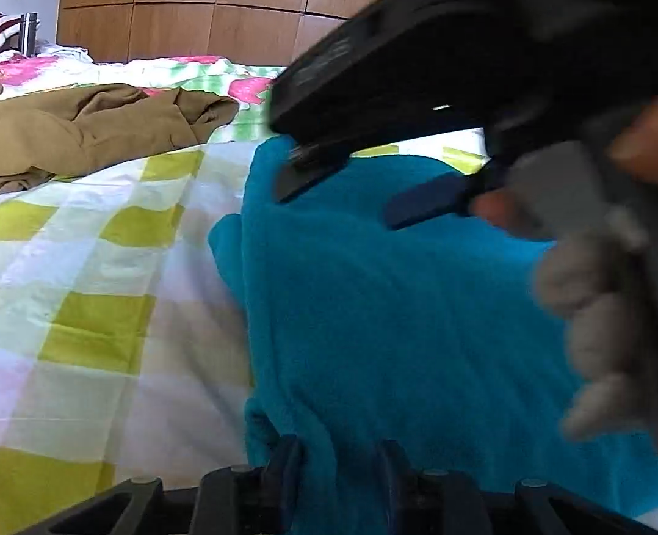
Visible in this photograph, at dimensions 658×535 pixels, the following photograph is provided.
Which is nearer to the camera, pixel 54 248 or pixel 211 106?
pixel 54 248

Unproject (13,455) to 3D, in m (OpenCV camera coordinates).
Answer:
(-0.133, 0.071, 0.144)

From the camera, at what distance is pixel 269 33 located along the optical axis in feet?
6.593

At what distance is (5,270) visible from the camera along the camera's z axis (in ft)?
0.805

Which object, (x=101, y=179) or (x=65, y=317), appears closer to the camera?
(x=65, y=317)

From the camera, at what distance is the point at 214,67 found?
2.893 feet

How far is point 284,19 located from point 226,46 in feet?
1.013

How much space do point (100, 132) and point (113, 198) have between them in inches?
5.08

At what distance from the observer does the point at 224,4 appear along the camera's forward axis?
1.907 meters

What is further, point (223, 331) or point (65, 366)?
point (223, 331)

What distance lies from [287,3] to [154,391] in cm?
220.5

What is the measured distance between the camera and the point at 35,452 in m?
0.148

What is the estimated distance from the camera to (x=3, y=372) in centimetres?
17.8

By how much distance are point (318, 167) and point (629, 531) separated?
14.7cm

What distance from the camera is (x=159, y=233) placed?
30.9 centimetres

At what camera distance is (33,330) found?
0.207 m

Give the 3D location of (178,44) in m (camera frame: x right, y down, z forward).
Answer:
(-0.738, -1.137, 1.987)

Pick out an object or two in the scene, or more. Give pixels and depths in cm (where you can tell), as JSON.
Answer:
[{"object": "teal garment", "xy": [400, 311]}, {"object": "checked bed sheet", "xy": [33, 316], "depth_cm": 21.6}]
